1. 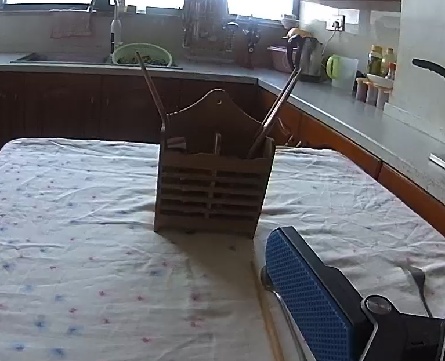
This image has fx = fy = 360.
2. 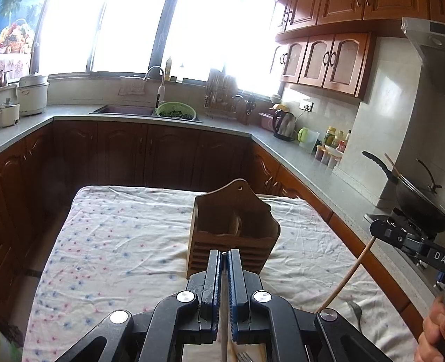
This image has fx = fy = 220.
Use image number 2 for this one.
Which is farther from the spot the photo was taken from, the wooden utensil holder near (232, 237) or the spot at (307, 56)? spot at (307, 56)
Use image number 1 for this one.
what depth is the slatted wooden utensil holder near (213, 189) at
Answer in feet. 1.5
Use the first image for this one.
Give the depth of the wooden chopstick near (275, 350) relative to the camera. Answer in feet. 1.0
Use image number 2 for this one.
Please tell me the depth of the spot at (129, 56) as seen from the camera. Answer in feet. 5.5
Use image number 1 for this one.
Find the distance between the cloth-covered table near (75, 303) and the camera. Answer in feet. 1.1
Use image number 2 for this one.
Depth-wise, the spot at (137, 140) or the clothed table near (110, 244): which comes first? clothed table near (110, 244)
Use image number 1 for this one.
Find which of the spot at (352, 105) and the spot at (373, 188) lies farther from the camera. spot at (352, 105)
